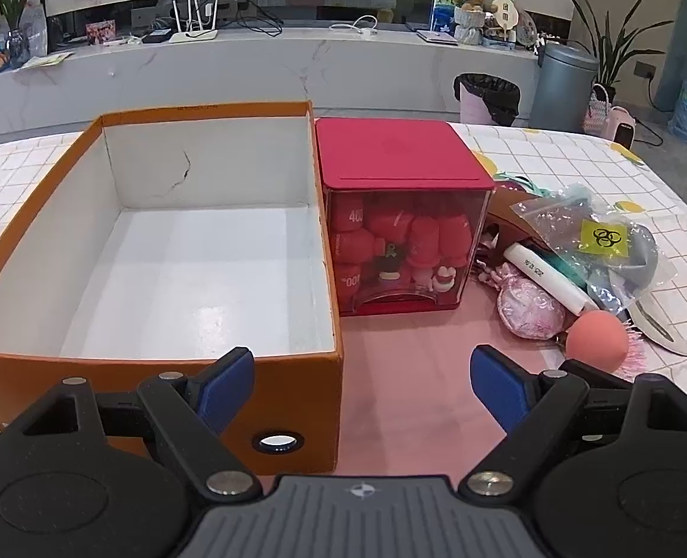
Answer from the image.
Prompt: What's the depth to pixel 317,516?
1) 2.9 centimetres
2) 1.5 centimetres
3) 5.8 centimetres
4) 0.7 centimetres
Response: 3

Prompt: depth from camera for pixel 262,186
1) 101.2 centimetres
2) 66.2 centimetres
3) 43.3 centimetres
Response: 3

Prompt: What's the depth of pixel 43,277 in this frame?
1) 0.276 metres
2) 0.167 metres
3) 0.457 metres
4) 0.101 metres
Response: 1

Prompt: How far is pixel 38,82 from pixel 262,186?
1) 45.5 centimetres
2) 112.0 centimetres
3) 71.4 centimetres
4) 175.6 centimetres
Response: 4

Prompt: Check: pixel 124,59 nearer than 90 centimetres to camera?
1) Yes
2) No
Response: 2

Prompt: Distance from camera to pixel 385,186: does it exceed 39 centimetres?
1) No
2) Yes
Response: 1

